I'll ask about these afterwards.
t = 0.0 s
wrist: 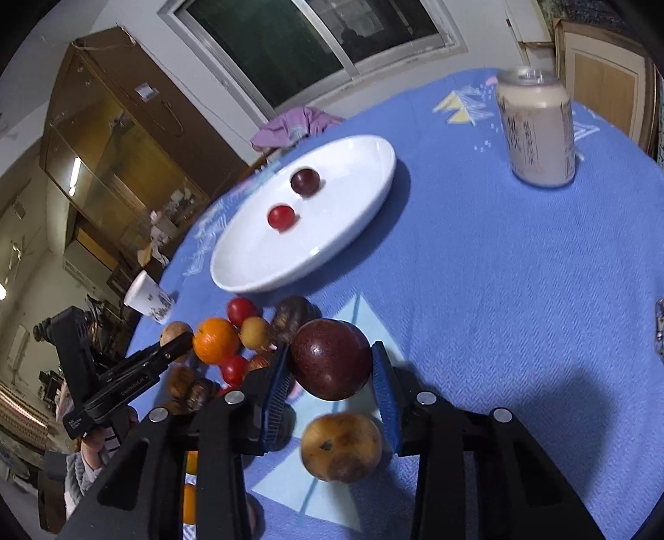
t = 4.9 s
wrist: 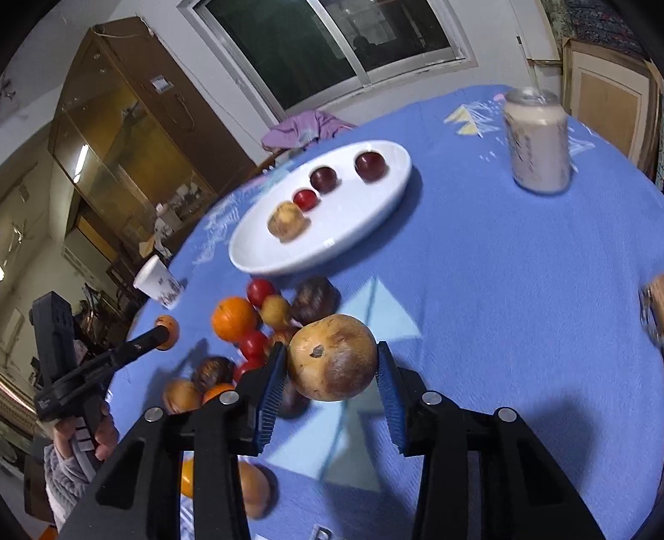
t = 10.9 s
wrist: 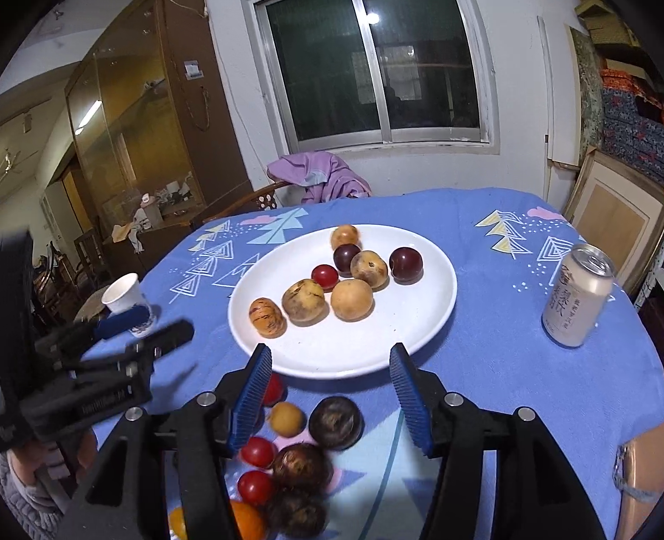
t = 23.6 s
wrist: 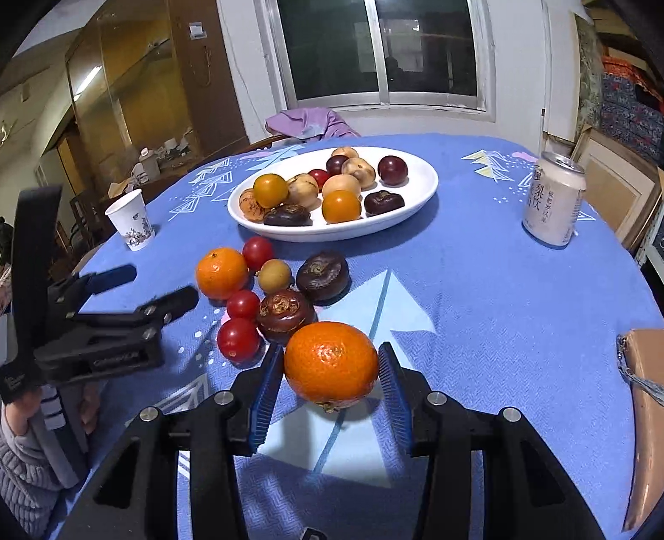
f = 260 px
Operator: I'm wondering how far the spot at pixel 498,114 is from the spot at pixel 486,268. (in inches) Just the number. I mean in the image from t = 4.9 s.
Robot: 12.2
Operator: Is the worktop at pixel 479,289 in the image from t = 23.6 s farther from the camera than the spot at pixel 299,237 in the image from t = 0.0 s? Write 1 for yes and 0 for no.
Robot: 0
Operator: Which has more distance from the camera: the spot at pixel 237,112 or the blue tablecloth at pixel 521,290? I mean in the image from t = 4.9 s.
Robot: spot at pixel 237,112
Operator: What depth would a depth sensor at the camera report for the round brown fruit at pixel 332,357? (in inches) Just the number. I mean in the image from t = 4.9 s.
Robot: 3.9
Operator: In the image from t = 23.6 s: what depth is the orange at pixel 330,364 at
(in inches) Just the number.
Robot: 4.0
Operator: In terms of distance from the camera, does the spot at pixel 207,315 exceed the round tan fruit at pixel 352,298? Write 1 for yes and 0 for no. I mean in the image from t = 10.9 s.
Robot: 1
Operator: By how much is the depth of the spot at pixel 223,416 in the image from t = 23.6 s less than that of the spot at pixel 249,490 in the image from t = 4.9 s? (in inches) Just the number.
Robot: 1.9
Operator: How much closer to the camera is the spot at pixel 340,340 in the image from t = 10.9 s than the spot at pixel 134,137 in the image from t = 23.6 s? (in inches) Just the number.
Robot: 41.1
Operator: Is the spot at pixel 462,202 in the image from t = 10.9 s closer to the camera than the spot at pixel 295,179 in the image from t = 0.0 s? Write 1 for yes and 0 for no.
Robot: 0
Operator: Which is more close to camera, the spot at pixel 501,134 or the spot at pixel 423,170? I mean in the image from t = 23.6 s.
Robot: spot at pixel 423,170
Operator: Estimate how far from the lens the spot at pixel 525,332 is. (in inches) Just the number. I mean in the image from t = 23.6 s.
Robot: 5.8
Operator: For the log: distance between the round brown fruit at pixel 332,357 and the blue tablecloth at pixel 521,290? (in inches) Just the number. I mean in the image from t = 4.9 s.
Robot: 5.4
